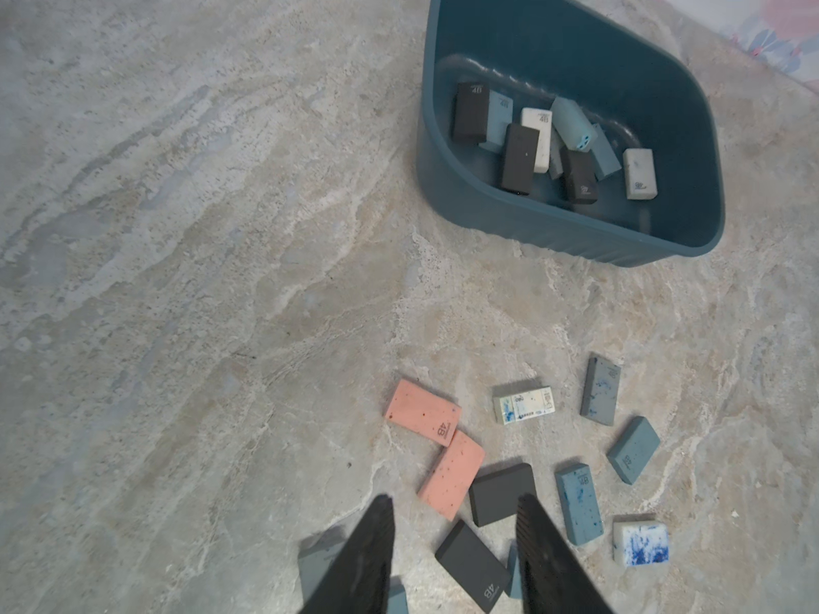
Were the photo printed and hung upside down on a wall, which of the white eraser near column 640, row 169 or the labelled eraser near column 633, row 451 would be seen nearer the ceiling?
the labelled eraser

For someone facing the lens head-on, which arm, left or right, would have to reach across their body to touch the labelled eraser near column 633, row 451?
right

